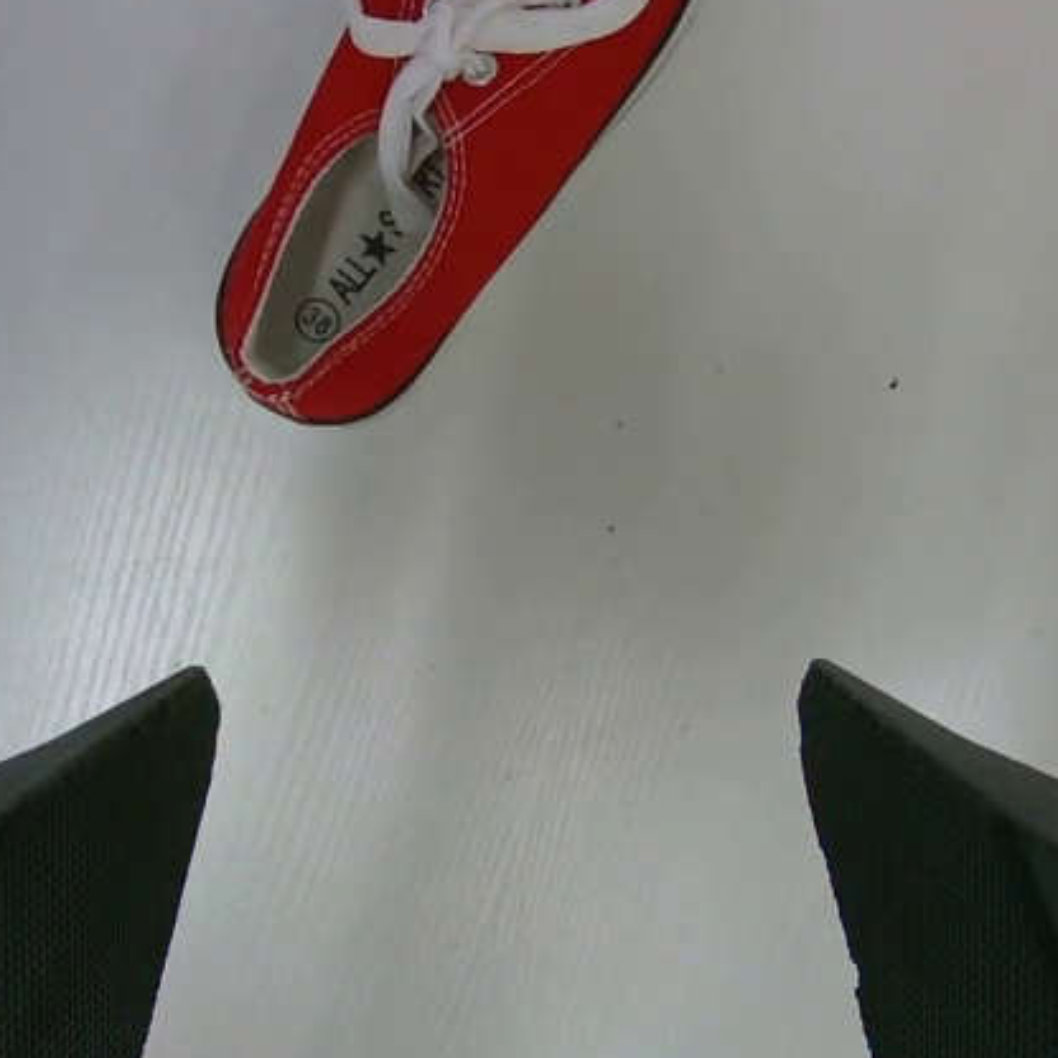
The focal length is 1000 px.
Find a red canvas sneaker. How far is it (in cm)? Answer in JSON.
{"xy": [481, 67], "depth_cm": 25.7}
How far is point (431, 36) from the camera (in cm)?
25.1
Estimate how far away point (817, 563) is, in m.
0.351
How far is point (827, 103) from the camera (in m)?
0.332
